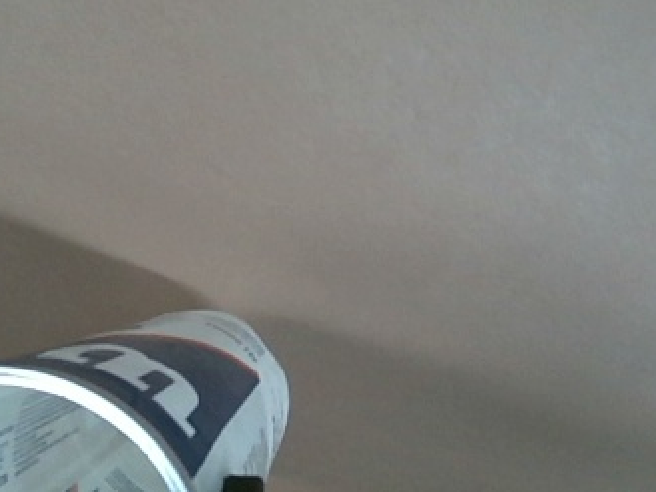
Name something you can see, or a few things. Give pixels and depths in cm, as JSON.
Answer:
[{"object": "brown table", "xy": [519, 72], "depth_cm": 35.3}, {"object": "tennis can", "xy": [52, 463], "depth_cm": 20.5}]

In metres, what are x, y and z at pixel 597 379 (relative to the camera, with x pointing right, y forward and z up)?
(0.135, 0.400, -0.068)

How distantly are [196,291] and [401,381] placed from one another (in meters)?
0.110

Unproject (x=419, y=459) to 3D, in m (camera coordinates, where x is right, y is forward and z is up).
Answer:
(0.045, 0.391, -0.107)

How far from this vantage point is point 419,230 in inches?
14.22

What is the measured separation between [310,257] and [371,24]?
10.5cm

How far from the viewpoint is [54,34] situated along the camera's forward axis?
307 mm

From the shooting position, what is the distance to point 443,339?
0.377 metres

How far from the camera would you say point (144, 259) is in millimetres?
338

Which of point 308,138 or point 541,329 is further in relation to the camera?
point 541,329

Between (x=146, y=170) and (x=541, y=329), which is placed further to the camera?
(x=541, y=329)

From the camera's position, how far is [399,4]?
33.4 centimetres

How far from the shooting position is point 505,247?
1.221ft

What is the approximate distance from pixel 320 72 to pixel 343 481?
7.81 inches

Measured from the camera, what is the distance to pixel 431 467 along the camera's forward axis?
393mm

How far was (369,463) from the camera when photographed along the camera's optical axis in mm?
385

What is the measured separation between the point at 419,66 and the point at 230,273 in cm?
12.4

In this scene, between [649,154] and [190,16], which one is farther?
[649,154]
